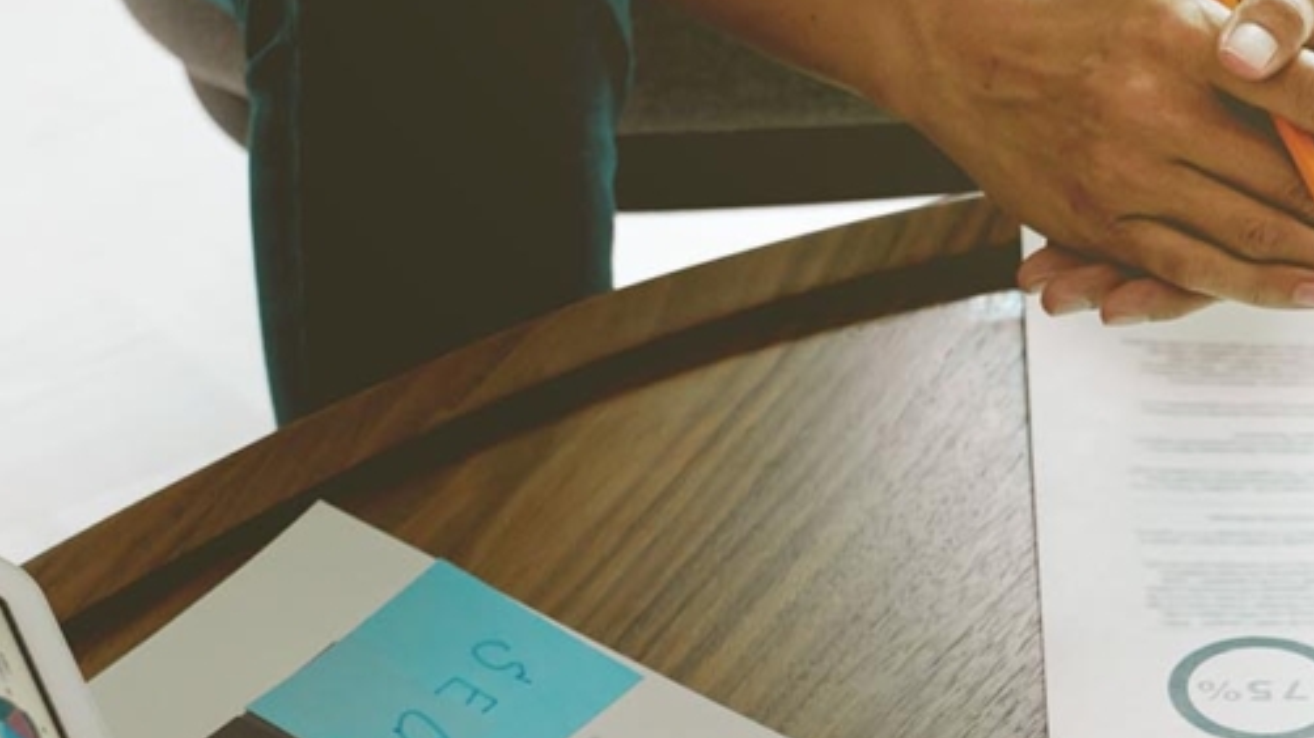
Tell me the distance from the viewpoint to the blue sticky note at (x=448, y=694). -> Approximately 88.5 centimetres.
